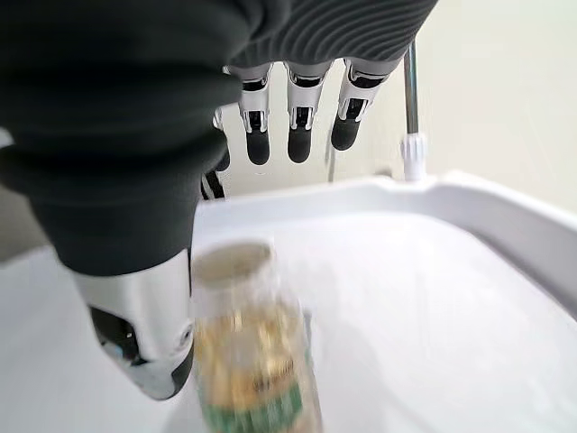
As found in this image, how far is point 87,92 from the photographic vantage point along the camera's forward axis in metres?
0.04

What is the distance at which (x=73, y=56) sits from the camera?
38 mm

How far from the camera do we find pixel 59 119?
0.136ft

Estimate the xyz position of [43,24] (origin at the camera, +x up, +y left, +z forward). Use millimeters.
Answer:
(26, 32, 36)

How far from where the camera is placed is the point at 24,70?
0.128ft

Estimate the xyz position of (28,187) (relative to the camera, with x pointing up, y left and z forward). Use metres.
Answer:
(0.005, 0.042, 0.045)

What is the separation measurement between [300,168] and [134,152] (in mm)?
632

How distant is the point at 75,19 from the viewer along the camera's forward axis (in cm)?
3.6

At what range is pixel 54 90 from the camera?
0.04m

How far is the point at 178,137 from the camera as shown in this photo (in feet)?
0.17

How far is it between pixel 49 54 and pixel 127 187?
0.02 m

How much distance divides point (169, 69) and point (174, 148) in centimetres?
1.3

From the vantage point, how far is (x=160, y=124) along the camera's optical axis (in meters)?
0.05
